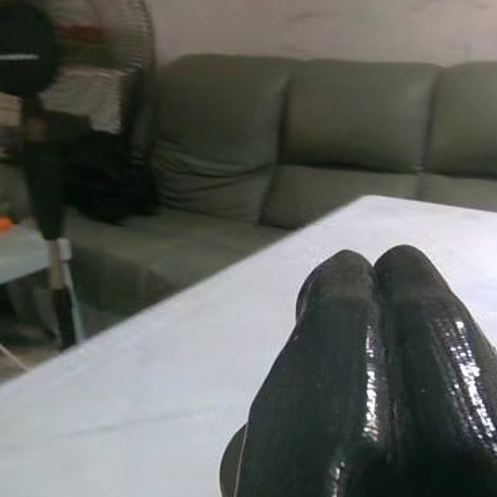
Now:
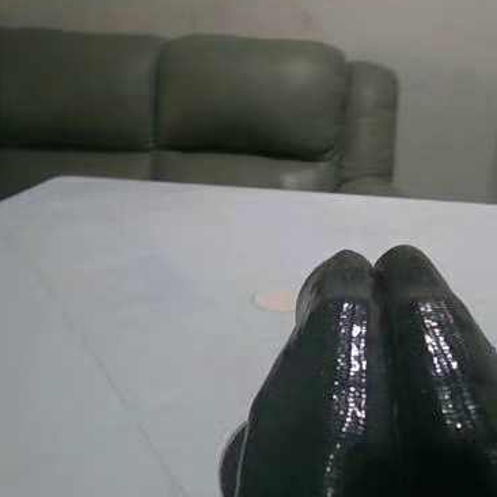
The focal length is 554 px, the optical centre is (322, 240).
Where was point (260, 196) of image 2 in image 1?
out of view
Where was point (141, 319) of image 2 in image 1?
hidden
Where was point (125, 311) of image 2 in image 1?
hidden
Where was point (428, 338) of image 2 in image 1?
on the gripper
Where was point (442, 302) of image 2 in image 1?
on the gripper
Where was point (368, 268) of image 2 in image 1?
on the gripper
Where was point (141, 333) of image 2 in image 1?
out of view
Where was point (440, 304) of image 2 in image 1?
on the gripper
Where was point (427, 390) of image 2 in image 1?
on the gripper
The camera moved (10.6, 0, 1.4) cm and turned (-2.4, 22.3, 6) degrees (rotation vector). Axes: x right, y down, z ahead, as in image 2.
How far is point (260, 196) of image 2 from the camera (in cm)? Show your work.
Match in image 1: out of view, so can't triangulate
Depth by eye ≈ 85.7 cm
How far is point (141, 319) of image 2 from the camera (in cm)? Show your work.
Match in image 1: hidden, so can't triangulate
Depth by eye ≈ 42.8 cm
